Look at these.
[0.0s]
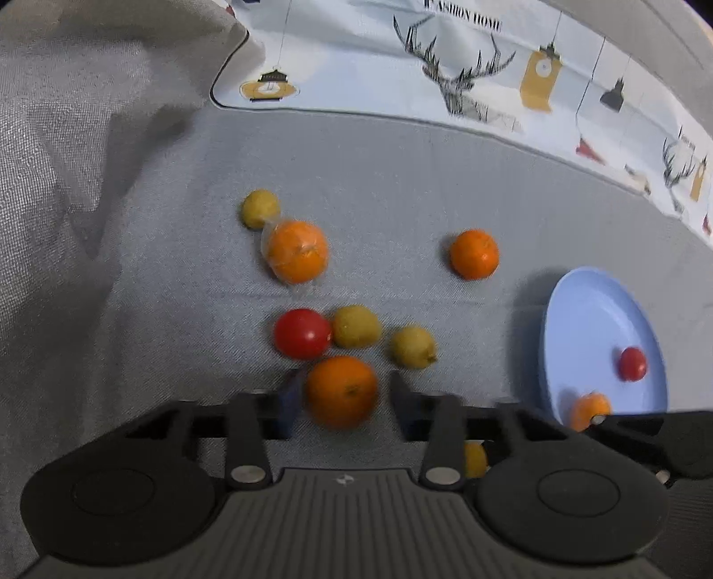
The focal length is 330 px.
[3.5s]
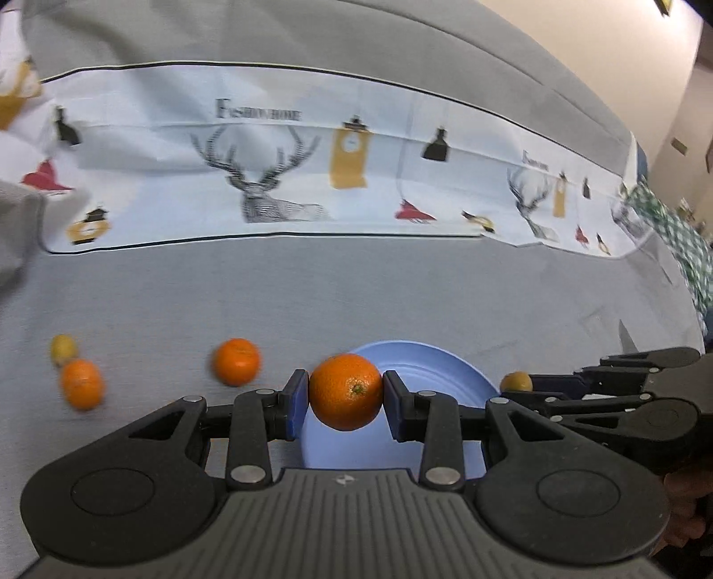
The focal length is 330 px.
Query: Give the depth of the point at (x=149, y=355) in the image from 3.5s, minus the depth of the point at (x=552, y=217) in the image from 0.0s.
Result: -5.7 centimetres
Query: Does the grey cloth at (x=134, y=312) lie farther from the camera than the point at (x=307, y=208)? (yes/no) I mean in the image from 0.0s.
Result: no
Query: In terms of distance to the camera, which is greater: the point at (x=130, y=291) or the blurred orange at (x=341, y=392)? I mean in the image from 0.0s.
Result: the point at (x=130, y=291)
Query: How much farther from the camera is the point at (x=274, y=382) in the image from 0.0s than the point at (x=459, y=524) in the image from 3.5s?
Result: 13.7 centimetres
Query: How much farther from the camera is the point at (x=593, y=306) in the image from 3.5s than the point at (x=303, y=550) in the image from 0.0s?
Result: 48.4 centimetres
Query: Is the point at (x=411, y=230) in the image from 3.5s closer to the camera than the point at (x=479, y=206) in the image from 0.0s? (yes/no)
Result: no
